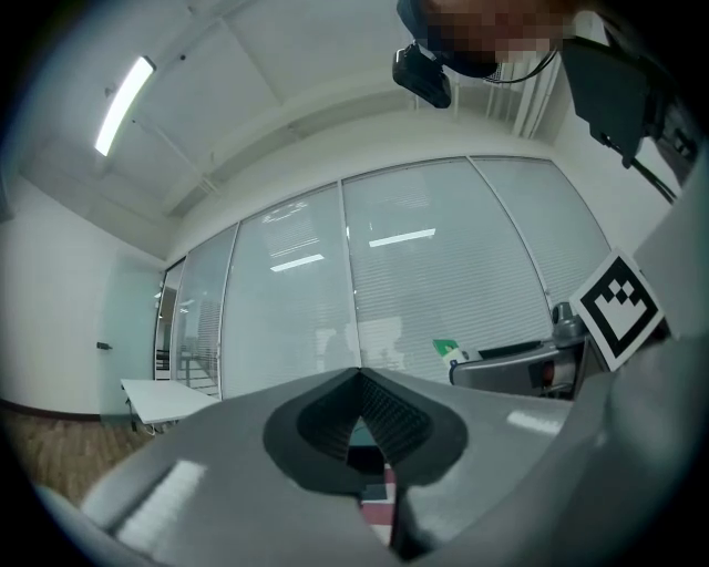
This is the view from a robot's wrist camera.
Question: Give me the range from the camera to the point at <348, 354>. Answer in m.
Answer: 0.773 m.

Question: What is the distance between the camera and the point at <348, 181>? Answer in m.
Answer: 1.137 m.

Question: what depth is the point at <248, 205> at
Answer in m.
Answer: 1.362 m.

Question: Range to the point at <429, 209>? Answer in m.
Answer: 0.906 m.

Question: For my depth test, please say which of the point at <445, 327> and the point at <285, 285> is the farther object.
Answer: The point at <285, 285>.

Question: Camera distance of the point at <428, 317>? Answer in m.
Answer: 0.741 m.

